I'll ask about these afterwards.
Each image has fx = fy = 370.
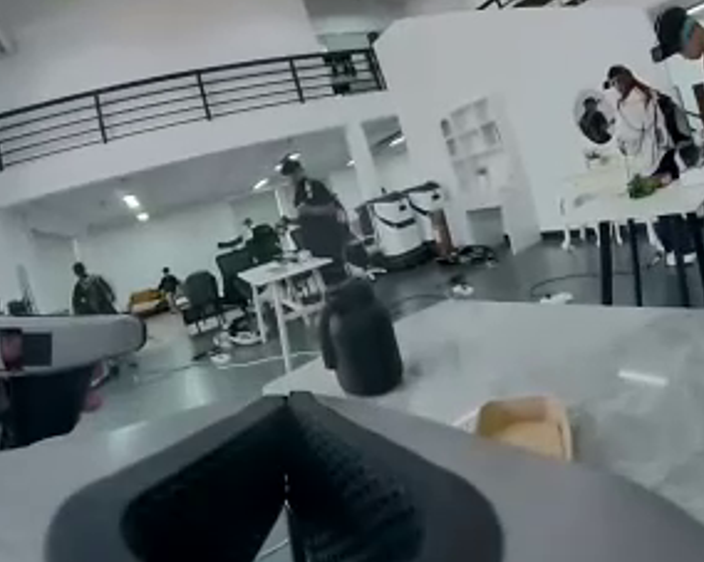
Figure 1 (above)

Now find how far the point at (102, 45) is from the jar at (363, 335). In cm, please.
About 556 cm apart.

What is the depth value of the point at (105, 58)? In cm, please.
About 376 cm from the camera.

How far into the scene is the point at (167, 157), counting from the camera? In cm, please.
Roughly 422 cm.

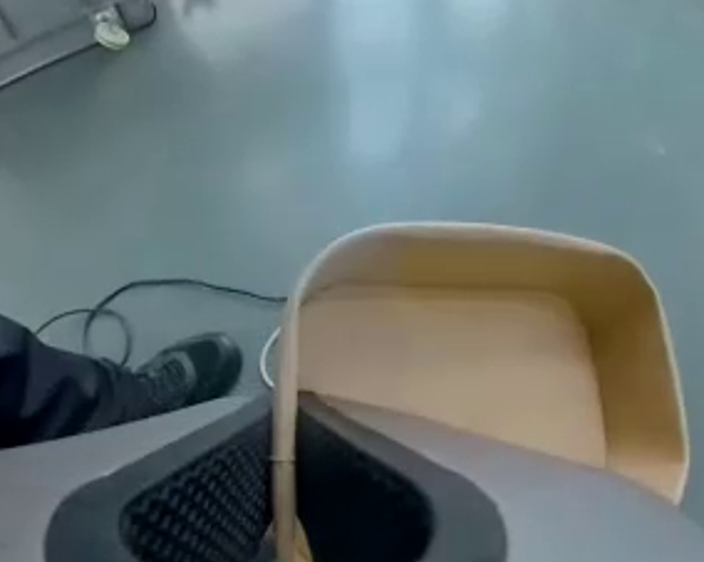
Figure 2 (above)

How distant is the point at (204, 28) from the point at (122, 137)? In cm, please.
Roughly 50 cm.

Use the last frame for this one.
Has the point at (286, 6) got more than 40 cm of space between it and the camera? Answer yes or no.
Yes.

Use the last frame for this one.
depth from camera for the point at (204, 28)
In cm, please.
Maybe 98 cm.

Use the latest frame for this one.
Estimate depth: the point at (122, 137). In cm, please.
About 82 cm from the camera.

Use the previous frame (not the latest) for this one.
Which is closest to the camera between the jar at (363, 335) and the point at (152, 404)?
The jar at (363, 335), it seems.

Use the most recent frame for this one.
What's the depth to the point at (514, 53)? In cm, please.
Looks like 91 cm.

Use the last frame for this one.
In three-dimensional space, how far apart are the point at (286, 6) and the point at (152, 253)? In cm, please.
Estimated: 93 cm.

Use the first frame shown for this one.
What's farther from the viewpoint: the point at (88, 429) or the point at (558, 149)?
That would be the point at (558, 149).

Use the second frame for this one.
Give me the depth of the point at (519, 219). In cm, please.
It's roughly 72 cm from the lens.

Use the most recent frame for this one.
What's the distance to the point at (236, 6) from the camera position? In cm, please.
102 cm, roughly.

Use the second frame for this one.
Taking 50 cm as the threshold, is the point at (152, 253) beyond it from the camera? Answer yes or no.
Yes.

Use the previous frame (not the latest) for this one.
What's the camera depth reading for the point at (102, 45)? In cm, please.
Maybe 371 cm.

